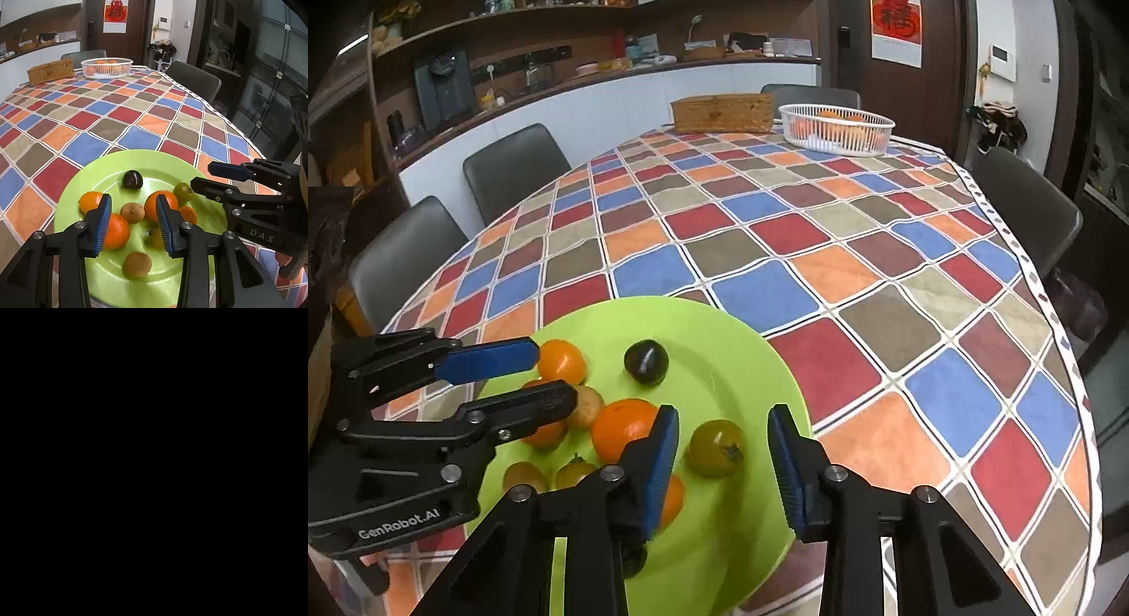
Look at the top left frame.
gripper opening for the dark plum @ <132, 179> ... 0.027 meters
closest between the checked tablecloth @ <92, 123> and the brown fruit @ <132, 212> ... the brown fruit
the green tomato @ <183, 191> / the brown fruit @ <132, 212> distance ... 0.070 meters
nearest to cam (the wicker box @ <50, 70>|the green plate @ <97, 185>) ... the green plate
